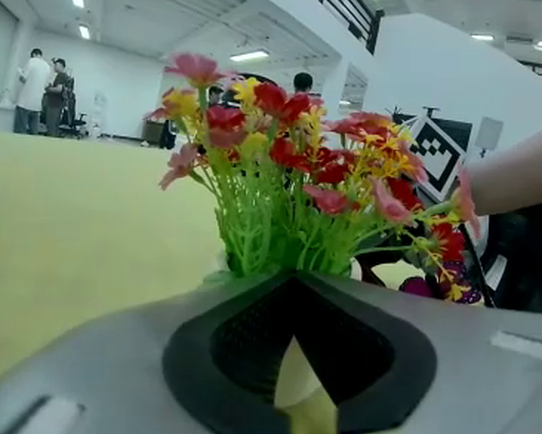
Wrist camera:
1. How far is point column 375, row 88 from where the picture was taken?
3.17 metres
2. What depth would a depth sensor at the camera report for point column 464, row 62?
2.08 metres
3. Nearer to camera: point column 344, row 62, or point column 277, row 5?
Point column 277, row 5
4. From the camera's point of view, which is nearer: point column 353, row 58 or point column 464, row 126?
Point column 464, row 126
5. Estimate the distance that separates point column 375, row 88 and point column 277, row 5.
2.28 metres
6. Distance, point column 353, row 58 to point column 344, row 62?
0.25 metres
